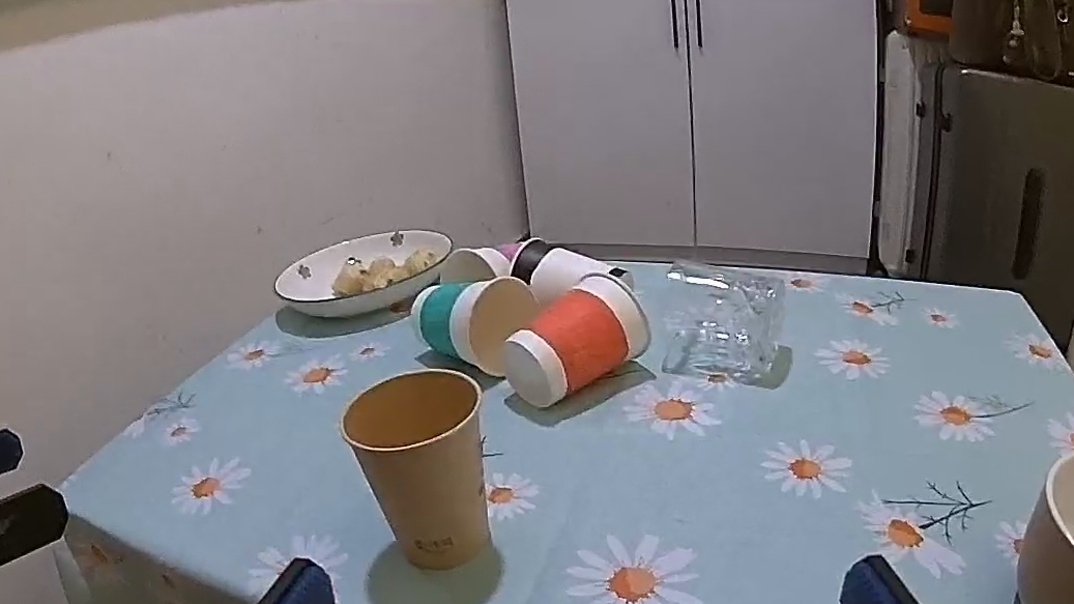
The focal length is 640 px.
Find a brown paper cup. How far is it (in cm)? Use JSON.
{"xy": [425, 466], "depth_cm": 28.2}
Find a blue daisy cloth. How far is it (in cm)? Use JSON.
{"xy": [745, 533], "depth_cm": 32.8}
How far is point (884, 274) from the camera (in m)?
1.562
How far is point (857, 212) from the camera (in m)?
1.583
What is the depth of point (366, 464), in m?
0.285
